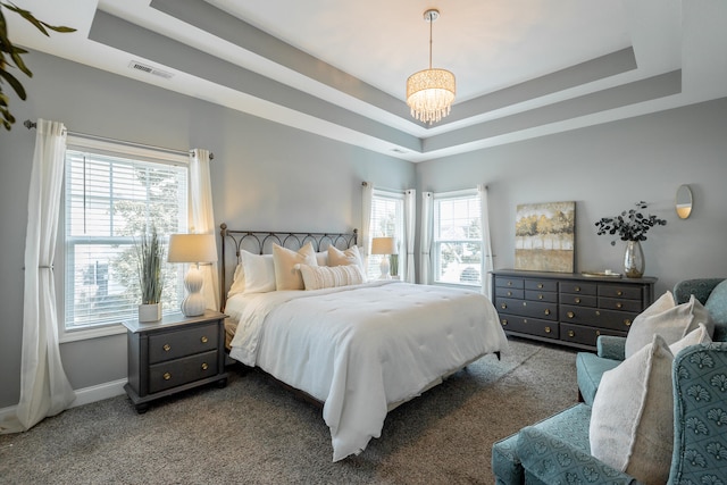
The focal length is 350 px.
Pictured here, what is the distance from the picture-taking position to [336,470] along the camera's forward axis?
1.99 m

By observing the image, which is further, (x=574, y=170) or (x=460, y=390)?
(x=574, y=170)

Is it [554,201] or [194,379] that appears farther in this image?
[554,201]

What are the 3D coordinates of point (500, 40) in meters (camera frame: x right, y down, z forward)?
(1.27, -1.88, 3.21)

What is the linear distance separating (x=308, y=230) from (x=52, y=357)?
8.75 ft

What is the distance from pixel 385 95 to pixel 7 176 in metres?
3.65

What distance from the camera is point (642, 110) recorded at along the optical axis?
12.6 feet

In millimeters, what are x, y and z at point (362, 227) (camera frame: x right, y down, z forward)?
(-8, -217, 5094)

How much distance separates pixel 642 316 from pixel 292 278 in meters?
2.80

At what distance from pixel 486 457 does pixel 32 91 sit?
4074 millimetres

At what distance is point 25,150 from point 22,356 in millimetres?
1500

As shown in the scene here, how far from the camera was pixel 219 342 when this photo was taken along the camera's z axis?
119 inches

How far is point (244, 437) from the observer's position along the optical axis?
7.57 ft

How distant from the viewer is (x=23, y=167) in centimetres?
256

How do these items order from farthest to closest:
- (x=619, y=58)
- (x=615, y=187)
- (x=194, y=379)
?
(x=615, y=187), (x=619, y=58), (x=194, y=379)

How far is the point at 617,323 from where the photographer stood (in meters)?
3.71

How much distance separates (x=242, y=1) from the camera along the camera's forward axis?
8.81 feet

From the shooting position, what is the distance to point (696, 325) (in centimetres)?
162

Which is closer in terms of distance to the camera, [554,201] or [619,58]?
[619,58]

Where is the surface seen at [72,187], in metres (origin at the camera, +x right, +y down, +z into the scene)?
(-2.34, -0.44, 2.78)

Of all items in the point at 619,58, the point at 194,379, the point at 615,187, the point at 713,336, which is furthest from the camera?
the point at 615,187

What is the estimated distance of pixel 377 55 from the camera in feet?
11.4

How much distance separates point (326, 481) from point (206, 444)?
0.88 metres
